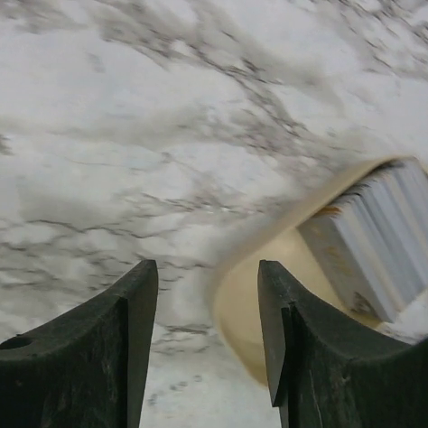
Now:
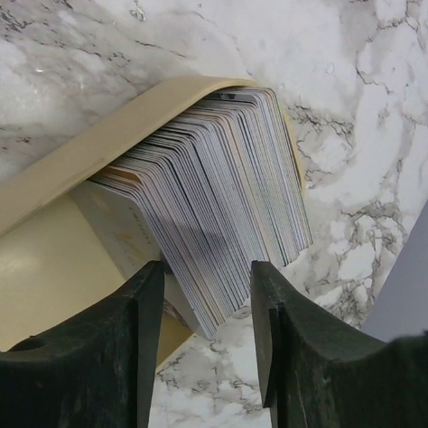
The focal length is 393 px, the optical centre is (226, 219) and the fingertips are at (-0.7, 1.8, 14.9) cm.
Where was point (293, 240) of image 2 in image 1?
out of view
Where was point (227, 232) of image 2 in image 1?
[396, 242]
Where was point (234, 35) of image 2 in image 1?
[390, 134]
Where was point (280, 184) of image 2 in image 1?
out of view
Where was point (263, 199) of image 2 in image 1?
[418, 222]
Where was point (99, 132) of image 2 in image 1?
[317, 194]
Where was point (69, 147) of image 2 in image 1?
[300, 204]
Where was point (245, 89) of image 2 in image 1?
[398, 160]
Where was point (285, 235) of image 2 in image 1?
out of view
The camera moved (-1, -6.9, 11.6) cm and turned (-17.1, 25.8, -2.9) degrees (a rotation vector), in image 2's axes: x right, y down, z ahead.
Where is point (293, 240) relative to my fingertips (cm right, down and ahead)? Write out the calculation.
Same point in image 1: out of view, so can't triangulate
Estimated depth: about 18.7 cm
Right of the camera = (x - centre x) * depth / focal length = (293 - 226) * 18.7 / 393 = 3.2 cm
Down from the camera = (y - centre y) * depth / focal length = (240 - 219) * 18.7 / 393 = 1.0 cm
From the fingertips = (right, down, depth) - fingertips = (3.2, 1.0, 18.7) - (-0.7, 1.8, 14.9) = (3.9, -0.8, 3.8) cm
Would the fingertips close on that exact spot? no
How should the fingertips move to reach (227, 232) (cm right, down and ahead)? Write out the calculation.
Same point in image 1: (396, 242)
Lens distortion: small
With the camera's turn undone = (396, 242) rotated by (17.1, -25.8, 2.9) degrees = (212, 128)
Disparity in y = 128 - 232 = -104 px
Pixels from centre = 128 - 219 = -91 px
Depth = (focal length * move down - pixels from centre * move ahead) / disparity = (393 * (-6.9) - (-91) * 11.6) / (-104) = (-2711.7 - (-1055.6)) / (-104) = -1656.1 / (-104) = 15.9 cm
Right of the camera = (x - centre x) * depth / focal length = (227 - 226) * 15.9 / 393 = 0.0 cm
Down from the camera = (y - centre y) * depth / focal length = (232 - 219) * 15.9 / 393 = 0.5 cm
From the fingertips = (right, down, depth) - fingertips = (0.0, 0.5, 15.9) - (-0.7, 1.8, 14.9) = (0.7, -1.3, 1.0) cm
Would the fingertips close on that exact spot? no
